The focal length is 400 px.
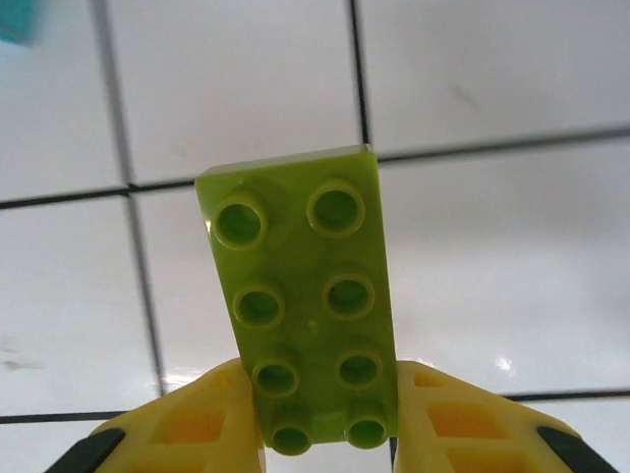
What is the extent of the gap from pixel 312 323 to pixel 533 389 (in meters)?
0.131

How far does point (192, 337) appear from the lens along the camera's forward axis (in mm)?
173

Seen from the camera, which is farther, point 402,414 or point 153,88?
point 153,88

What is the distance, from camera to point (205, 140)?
6.36 inches

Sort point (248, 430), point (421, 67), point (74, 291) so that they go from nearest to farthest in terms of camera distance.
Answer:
point (248, 430) < point (421, 67) < point (74, 291)

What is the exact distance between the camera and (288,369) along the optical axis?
3.02 inches

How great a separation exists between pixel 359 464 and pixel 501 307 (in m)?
0.090

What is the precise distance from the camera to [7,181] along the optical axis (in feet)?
0.572

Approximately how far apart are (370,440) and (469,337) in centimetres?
9.3

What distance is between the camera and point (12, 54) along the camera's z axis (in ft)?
0.546

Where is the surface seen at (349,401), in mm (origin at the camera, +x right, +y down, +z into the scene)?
(7, 32, 79)

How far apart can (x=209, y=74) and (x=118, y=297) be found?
0.102m

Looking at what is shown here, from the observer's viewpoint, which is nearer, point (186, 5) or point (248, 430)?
point (248, 430)

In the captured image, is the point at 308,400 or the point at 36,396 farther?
the point at 36,396

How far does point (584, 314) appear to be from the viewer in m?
0.153

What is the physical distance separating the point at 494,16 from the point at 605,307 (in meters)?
0.116

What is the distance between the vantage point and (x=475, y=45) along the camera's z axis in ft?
0.476

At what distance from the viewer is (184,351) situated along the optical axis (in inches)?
6.87

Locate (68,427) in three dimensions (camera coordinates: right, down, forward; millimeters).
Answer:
(-115, 89, 186)

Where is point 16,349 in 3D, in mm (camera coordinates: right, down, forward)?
(-138, 52, 185)

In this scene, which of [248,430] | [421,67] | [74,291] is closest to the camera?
[248,430]

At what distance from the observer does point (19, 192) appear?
174 mm

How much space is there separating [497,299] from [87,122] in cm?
18.1
